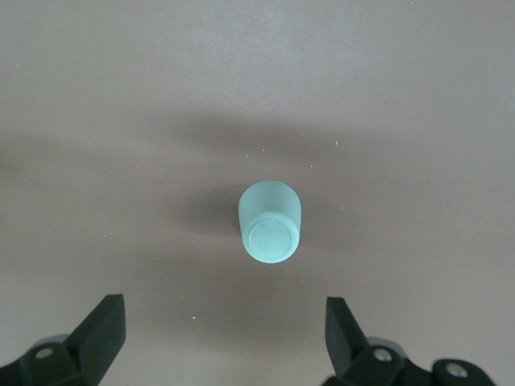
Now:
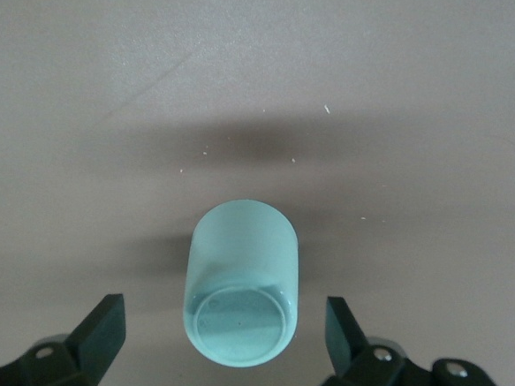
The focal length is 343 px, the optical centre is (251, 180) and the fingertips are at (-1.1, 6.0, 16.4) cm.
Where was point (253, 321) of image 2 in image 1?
[278, 238]
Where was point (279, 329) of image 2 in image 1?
[290, 244]
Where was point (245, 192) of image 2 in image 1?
[278, 177]
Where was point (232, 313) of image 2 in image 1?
[269, 232]
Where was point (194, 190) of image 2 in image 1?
[250, 169]
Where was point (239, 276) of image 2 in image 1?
[276, 215]
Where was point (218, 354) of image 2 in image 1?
[257, 253]
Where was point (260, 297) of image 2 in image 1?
[284, 227]
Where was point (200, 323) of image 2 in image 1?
[252, 235]
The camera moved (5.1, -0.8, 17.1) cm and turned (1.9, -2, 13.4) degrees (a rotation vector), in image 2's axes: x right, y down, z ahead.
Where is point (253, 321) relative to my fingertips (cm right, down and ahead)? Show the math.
Same point in image 1: (278, 238)
Lens distortion: small
Corrected for the turn = (278, 238) rotated by (-1.9, 2, -13.4) degrees = (304, 241)
Disparity in y = 241 - 321 = -80 px
Pixels from centre = 241 - 180 = 61 px
Depth = (focal length * move down - pixels from centre * move ahead) / disparity = (343 * (-0.8) - 61 * 17.1) / (-80) = (-274.4 - 1043.1) / (-80) = -1317.5 / (-80) = 16.5 cm
Right of the camera = (x - centre x) * depth / focal length = (253 - 251) * 16.5 / 343 = 0.1 cm
Down from the camera = (y - centre y) * depth / focal length = (321 - 180) * 16.5 / 343 = 6.8 cm
From the fingertips = (right, down, depth) - fingertips = (0.1, 6.8, 16.5) - (-1.1, 6.0, 16.4) = (1.2, 0.8, 0.1) cm
Would the fingertips close on that exact spot? yes
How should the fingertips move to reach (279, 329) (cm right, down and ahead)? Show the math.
Same point in image 1: (290, 244)
Lens distortion: small
Corrected for the turn = (290, 244) rotated by (-1.9, 2, -13.4) degrees = (318, 244)
Disparity in y = 244 - 329 = -85 px
Pixels from centre = 244 - 180 = 64 px
Depth = (focal length * move down - pixels from centre * move ahead) / disparity = (343 * (-0.8) - 64 * 17.1) / (-85) = (-274.4 - 1094.4) / (-85) = -1368.8 / (-85) = 16.1 cm
Right of the camera = (x - centre x) * depth / focal length = (279 - 251) * 16.1 / 343 = 1.3 cm
Down from the camera = (y - centre y) * depth / focal length = (329 - 180) * 16.1 / 343 = 7.0 cm
From the fingertips = (right, down, depth) - fingertips = (1.3, 7.0, 16.1) - (-1.1, 6.0, 16.4) = (2.4, 1.0, -0.3) cm
Would the fingertips close on that exact spot? maybe
